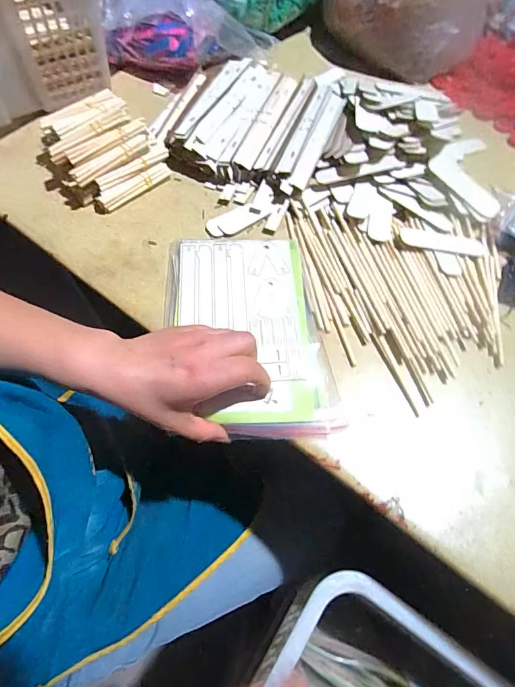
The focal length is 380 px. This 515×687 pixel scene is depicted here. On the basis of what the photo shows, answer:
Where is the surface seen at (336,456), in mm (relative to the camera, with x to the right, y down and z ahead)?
(73, 104, 353)

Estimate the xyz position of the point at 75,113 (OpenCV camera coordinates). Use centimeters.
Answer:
(-23.4, -29.5, 49.0)

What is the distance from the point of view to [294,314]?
41.5cm

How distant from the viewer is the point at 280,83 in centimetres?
55.1

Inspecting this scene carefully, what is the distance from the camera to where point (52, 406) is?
306 mm

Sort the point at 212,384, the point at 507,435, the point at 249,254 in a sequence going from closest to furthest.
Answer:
the point at 212,384
the point at 507,435
the point at 249,254

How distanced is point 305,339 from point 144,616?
36.4 cm

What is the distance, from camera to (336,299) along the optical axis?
42.8 cm

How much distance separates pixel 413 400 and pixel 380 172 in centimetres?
30.0

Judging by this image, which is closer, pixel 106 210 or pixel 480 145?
pixel 106 210

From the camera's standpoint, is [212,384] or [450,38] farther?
[450,38]

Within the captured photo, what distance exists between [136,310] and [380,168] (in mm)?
356

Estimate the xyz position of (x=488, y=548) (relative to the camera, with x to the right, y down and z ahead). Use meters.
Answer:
(0.195, 0.173, 0.322)

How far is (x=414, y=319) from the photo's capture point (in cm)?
41.2

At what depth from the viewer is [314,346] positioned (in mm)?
404

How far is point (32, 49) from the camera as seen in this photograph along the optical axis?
487mm

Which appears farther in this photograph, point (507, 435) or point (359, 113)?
point (359, 113)

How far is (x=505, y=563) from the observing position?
0.317 m

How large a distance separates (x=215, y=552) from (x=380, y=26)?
0.801 meters

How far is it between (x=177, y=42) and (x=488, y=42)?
0.543 metres

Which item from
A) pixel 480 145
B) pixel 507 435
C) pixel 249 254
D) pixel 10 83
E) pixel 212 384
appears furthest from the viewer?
pixel 480 145

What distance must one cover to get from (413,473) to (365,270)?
0.734ft

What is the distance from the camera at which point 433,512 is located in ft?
1.099
